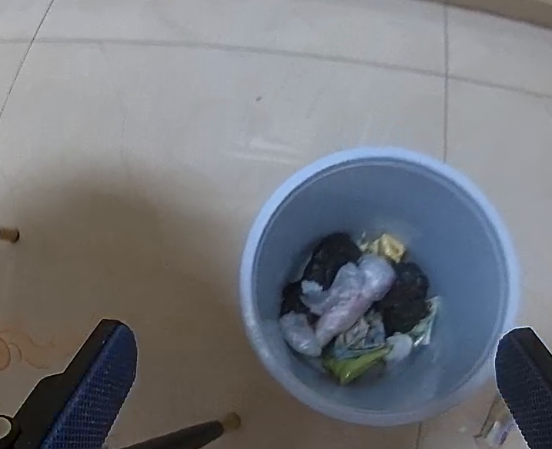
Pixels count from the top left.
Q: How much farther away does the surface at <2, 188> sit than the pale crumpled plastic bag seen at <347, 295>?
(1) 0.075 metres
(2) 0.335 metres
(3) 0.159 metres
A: 3
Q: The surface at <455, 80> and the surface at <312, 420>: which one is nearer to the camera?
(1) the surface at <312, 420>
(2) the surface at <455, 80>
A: 1
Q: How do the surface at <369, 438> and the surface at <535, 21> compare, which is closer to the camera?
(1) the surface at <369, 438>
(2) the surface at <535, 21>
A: 1
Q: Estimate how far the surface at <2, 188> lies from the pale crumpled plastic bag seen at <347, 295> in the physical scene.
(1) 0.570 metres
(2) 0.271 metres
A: 1
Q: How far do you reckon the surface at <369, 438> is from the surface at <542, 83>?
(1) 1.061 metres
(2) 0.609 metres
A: 2
